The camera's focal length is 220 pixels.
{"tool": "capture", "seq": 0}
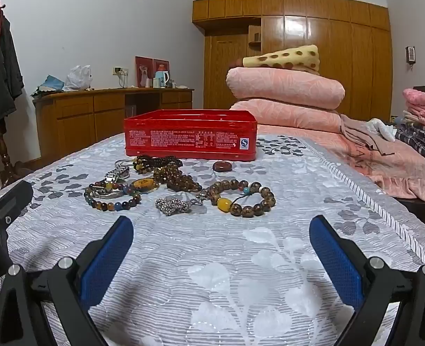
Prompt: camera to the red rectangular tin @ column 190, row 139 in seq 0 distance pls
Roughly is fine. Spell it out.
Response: Thirty-seven centimetres

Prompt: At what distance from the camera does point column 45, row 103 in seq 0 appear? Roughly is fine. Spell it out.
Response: One hundred twenty-eight centimetres

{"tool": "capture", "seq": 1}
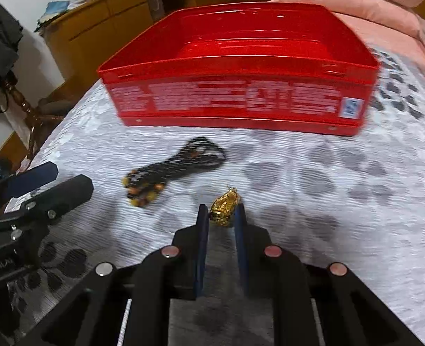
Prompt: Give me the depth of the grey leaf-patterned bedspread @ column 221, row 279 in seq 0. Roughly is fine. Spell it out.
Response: Twelve centimetres

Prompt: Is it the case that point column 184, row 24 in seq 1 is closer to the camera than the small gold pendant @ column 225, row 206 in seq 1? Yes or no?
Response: No

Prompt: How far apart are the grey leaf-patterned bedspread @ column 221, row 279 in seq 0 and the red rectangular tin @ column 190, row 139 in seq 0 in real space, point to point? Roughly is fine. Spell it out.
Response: Twenty-eight centimetres

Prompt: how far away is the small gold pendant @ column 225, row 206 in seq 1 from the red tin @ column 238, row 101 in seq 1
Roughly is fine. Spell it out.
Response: Eight centimetres

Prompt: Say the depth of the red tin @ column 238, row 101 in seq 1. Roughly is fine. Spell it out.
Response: Sixteen centimetres

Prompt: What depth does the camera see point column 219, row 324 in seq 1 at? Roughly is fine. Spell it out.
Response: Ten centimetres

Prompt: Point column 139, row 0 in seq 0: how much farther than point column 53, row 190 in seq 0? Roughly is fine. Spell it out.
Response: One hundred eighty-five centimetres

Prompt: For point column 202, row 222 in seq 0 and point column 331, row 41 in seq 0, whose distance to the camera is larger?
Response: Point column 331, row 41 in seq 0

